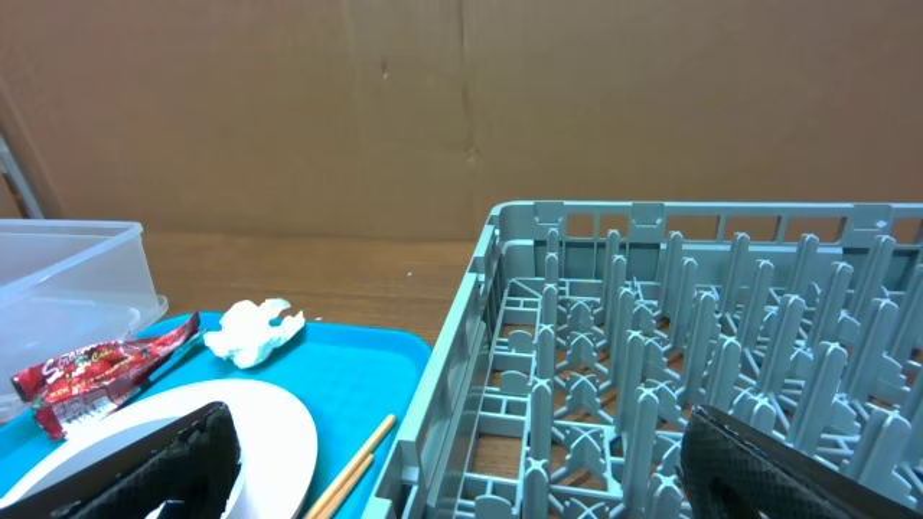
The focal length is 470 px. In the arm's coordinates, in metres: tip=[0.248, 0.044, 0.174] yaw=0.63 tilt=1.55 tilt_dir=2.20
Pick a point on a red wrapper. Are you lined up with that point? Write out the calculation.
Red wrapper: at (78, 387)
Where the gripper would land if it went straight down: below the picture
Error right in the picture ~ -0.302 m
Error up in the picture ~ 0.205 m
Picture right, in the arm's axes = (cos(yaw), sin(yaw)) = (cos(0.63), sin(0.63)) = (0.808, 0.589)
Picture up, in the arm's axes = (-sin(yaw), cos(yaw)) = (-0.589, 0.808)
Move = error right * picture right + error up * picture up = -0.302 * (0.808, 0.589) + 0.205 * (-0.589, 0.808) = (-0.365, -0.012) m
Target = tip + move = (0.248, 0.044) + (-0.365, -0.012) = (-0.117, 0.032) m
Length of the move = sqrt((-0.365)**2 + (-0.012)**2) = 0.365 m
Lined up (within 0.02 m)? 0.365 >= 0.02, so no
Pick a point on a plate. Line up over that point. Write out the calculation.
Plate: at (274, 423)
Where the gripper would land if it went straight down: below the picture
Error right in the picture ~ -0.139 m
Error up in the picture ~ 0.173 m
Picture right, in the arm's axes = (cos(yaw), sin(yaw)) = (cos(0.63), sin(0.63)) = (0.808, 0.589)
Picture up, in the arm's axes = (-sin(yaw), cos(yaw)) = (-0.589, 0.808)
Move = error right * picture right + error up * picture up = -0.139 * (0.808, 0.589) + 0.173 * (-0.589, 0.808) = (-0.214, 0.058) m
Target = tip + move = (0.248, 0.044) + (-0.214, 0.058) = (0.034, 0.102) m
Length of the move = sqrt((-0.214)**2 + 0.058**2) = 0.222 m
Already lined up (within 0.02 m)? 0.222 >= 0.02, so no
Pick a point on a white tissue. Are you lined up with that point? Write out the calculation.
White tissue: at (248, 339)
Where the gripper would land if it went straight down: below the picture
Error right in the picture ~ -0.193 m
Error up in the picture ~ 0.265 m
Picture right, in the arm's axes = (cos(yaw), sin(yaw)) = (cos(0.63), sin(0.63)) = (0.808, 0.589)
Picture up, in the arm's axes = (-sin(yaw), cos(yaw)) = (-0.589, 0.808)
Move = error right * picture right + error up * picture up = -0.193 * (0.808, 0.589) + 0.265 * (-0.589, 0.808) = (-0.312, 0.100) m
Target = tip + move = (0.248, 0.044) + (-0.312, 0.100) = (-0.064, 0.144) m
Length of the move = sqrt((-0.312)**2 + 0.100**2) = 0.328 m
Lined up (within 0.02 m)? 0.328 >= 0.02, so no
